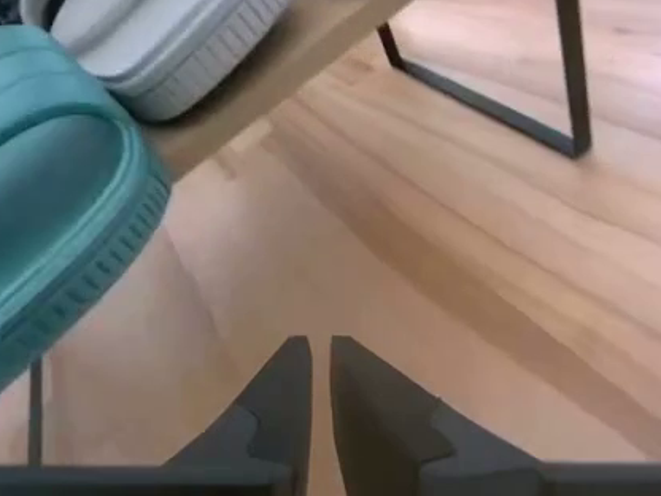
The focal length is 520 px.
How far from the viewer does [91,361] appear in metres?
0.37

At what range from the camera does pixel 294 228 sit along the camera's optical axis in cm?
36.0

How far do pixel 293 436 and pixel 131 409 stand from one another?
298mm

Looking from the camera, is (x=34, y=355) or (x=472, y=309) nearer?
(x=34, y=355)

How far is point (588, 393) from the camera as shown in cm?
21.8

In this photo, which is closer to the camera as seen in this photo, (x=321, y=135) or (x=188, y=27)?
(x=188, y=27)

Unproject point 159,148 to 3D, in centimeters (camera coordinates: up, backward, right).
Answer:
(4.0, -20.0, -6.9)

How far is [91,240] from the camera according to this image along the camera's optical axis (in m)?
0.13

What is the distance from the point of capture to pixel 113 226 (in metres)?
0.14

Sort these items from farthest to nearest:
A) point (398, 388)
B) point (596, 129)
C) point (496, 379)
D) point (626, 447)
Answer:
point (596, 129) → point (496, 379) → point (626, 447) → point (398, 388)

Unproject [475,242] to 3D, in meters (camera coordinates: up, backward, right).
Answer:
(0.003, -0.288, 0.077)

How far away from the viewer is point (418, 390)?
7.9 centimetres

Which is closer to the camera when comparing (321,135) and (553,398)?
(553,398)

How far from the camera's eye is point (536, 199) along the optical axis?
0.948ft

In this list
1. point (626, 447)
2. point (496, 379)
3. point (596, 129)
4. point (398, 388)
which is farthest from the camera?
point (596, 129)

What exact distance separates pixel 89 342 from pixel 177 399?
120 millimetres

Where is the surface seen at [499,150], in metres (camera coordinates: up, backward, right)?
(0.059, -0.324, 0.101)

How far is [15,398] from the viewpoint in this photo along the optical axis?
0.38m

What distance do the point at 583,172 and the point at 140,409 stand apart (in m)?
0.29

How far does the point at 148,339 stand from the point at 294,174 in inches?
6.50

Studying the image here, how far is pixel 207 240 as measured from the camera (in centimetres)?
39.6

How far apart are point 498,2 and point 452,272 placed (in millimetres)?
260

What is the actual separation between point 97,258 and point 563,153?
0.854ft
